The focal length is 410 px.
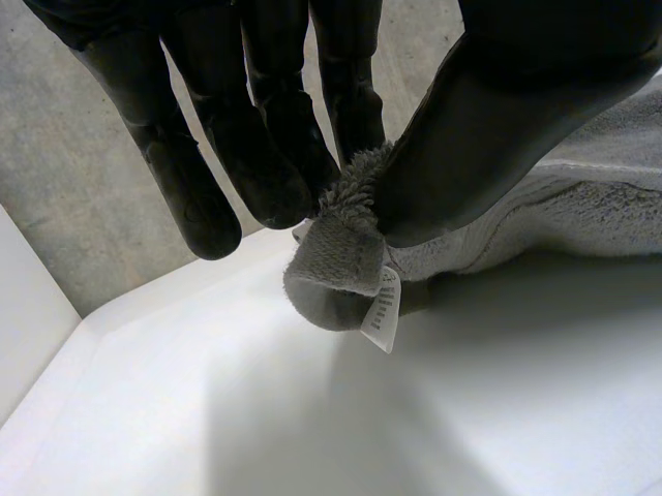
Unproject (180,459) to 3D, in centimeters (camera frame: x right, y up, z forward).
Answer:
(-7.9, -10.8, 20.9)

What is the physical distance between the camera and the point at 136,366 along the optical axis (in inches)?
13.02

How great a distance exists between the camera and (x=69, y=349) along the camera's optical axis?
44.7 cm

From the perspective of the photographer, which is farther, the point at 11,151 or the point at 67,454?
the point at 11,151

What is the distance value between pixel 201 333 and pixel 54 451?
0.403 ft

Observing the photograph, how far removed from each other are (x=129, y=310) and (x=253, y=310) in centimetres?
23.0

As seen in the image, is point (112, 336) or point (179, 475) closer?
point (179, 475)

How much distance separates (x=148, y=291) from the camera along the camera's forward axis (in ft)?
1.75

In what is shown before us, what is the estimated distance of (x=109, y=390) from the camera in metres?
0.31

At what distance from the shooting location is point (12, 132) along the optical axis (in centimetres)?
50.3

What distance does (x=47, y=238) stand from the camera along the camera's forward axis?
54.1cm

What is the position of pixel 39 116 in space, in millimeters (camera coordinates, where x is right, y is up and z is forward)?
(-368, 170, 506)

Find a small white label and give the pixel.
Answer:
(383, 309)

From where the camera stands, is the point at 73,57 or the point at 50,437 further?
the point at 73,57

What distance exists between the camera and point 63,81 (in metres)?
0.50

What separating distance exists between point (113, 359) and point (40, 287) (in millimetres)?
222

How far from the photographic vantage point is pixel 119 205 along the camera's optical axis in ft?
1.82

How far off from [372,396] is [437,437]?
43 millimetres
